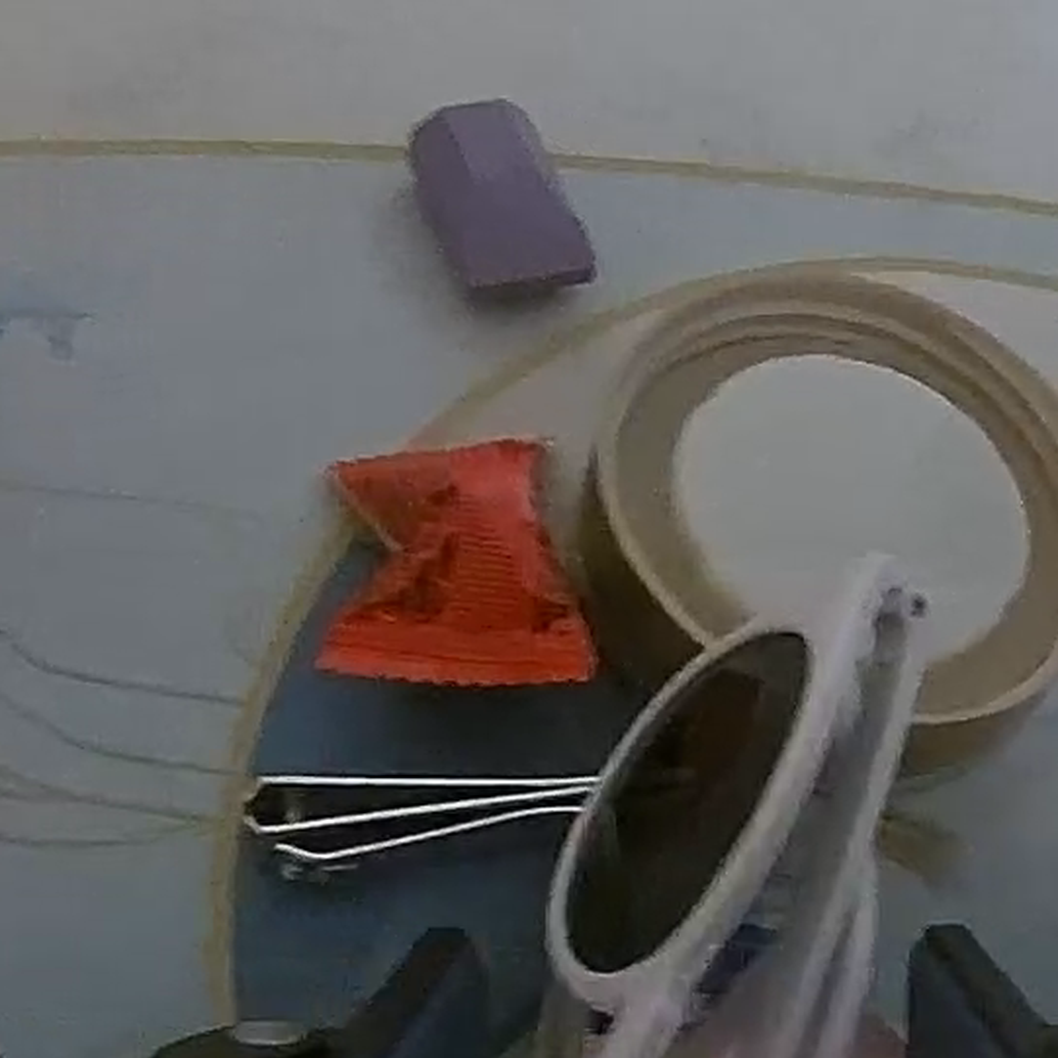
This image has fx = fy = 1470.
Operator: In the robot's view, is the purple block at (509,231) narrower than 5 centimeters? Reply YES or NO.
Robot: YES.
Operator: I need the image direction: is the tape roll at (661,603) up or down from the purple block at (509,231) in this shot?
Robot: Down.
